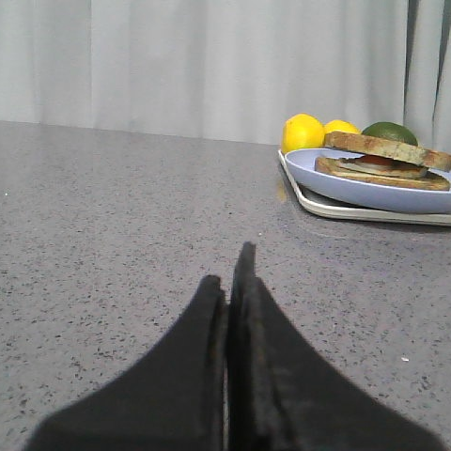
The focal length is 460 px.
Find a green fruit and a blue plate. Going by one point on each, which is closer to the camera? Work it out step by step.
Green fruit: pixel (387, 131), depth ≈ 65.9 cm
Blue plate: pixel (401, 196), depth ≈ 43.9 cm
Comparison: 43.9 < 65.9
Closer: blue plate
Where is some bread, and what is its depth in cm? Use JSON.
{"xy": [347, 141], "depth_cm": 49.9}
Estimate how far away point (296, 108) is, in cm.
76.8
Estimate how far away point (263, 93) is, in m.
0.758
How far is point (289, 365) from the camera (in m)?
0.077
